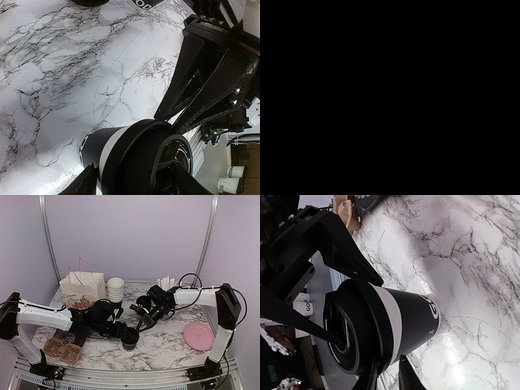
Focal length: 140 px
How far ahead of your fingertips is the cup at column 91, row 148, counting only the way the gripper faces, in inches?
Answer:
1.1 inches
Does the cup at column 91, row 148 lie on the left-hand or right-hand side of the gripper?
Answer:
left
